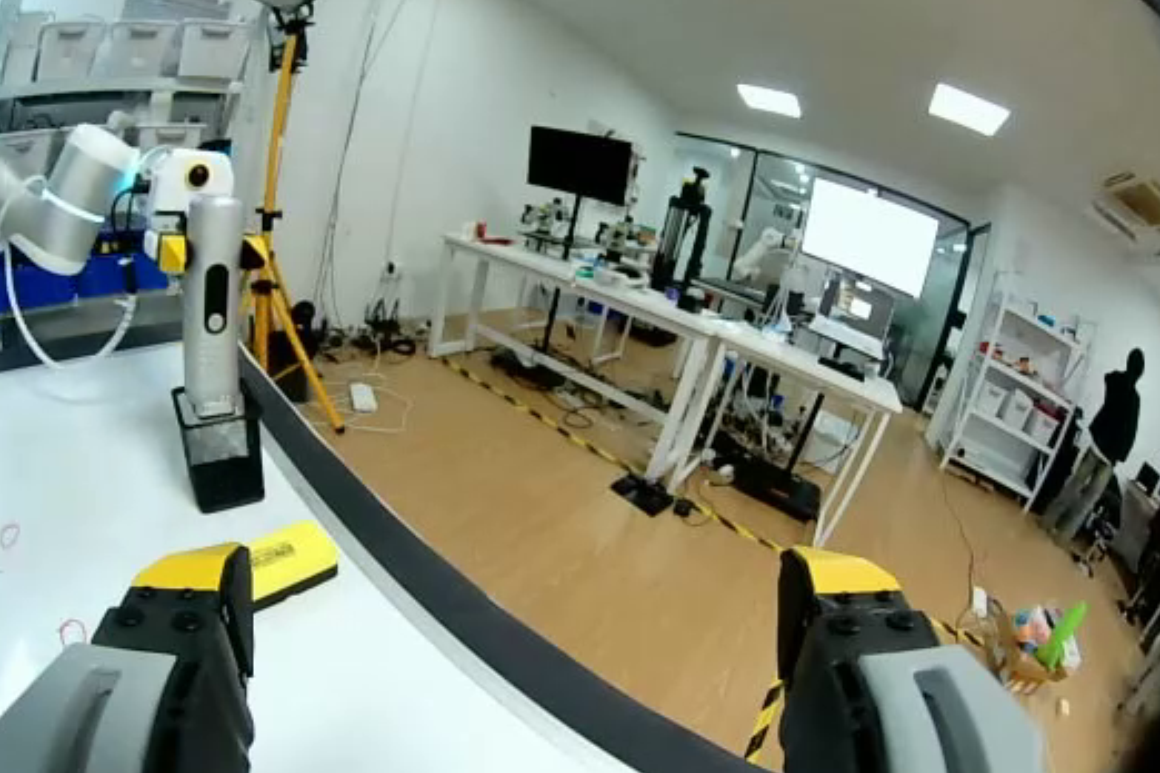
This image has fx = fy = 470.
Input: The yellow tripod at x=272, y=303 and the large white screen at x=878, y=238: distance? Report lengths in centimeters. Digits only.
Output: 259.2
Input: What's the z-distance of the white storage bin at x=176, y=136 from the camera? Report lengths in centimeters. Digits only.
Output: 128.5
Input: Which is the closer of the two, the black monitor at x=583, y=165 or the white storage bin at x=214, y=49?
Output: white storage bin
